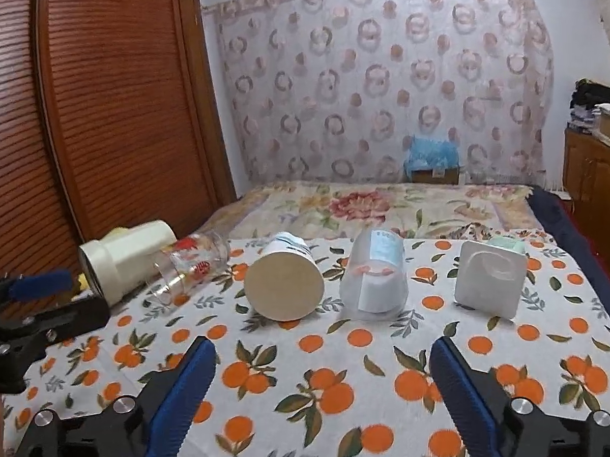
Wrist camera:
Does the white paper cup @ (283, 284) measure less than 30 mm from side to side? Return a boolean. false
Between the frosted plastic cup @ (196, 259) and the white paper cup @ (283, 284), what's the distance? 136 mm
